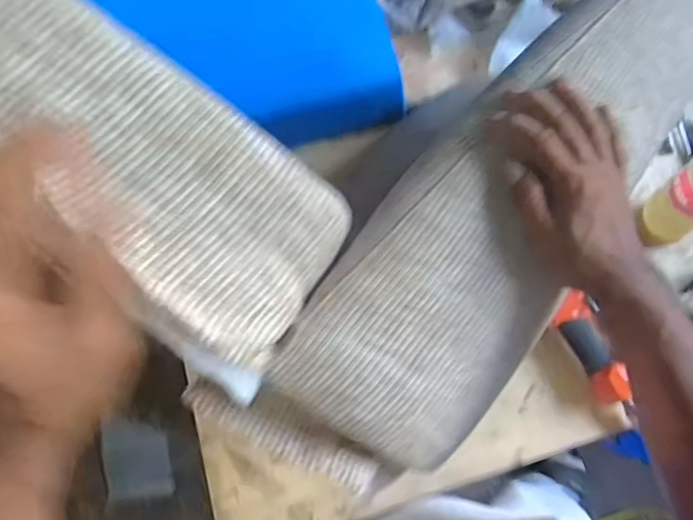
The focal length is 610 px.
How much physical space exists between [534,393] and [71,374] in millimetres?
686

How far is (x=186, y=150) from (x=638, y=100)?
35.2 cm

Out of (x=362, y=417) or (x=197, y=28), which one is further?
(x=197, y=28)

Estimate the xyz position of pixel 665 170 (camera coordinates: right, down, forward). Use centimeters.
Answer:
(50.0, -14.1, 88.8)

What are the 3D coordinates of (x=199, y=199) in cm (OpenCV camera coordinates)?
(-8.8, -3.8, 38.5)

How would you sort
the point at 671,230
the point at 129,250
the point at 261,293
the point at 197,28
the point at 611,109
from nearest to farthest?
the point at 129,250, the point at 261,293, the point at 611,109, the point at 671,230, the point at 197,28

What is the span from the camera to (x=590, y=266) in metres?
0.408

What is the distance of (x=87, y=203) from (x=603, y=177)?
0.338m

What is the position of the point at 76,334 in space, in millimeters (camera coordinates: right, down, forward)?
(-110, 30, 271)

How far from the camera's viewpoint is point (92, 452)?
1.302m

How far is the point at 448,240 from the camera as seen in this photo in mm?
428

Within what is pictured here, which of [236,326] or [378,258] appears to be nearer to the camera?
[236,326]

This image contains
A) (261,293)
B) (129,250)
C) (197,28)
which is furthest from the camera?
(197,28)

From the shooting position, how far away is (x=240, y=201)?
39.4 cm

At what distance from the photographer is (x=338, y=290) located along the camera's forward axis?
42.3 centimetres

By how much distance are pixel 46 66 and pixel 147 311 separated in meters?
0.149

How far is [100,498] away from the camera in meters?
1.307

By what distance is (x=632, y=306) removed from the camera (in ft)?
1.316

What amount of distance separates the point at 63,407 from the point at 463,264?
26.1 centimetres

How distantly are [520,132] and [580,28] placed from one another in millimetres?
120

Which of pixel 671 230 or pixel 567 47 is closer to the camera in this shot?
pixel 567 47

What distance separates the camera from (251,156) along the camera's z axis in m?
0.398

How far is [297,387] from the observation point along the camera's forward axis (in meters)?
0.411
